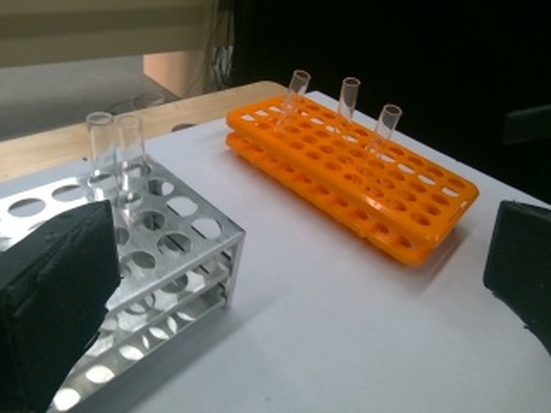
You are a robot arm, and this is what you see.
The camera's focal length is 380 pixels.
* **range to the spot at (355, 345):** 262mm
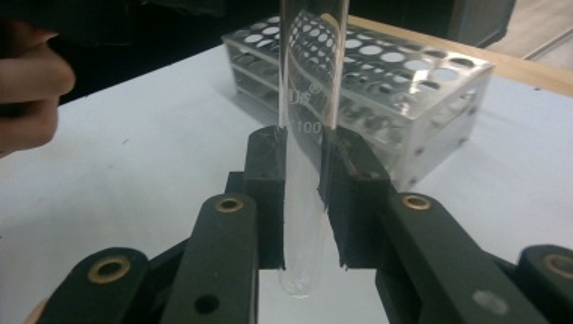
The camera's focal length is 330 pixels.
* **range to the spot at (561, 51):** 1798mm
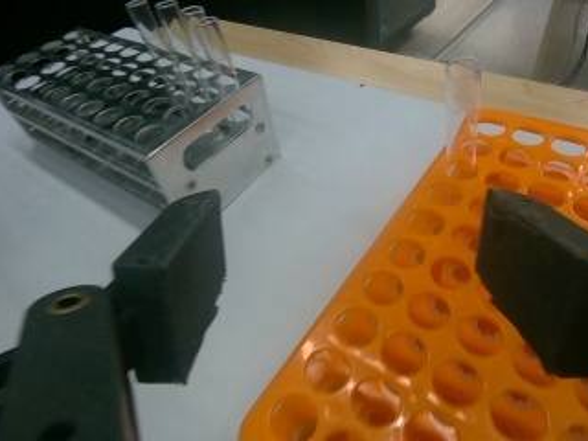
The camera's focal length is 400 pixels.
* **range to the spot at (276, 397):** 157mm
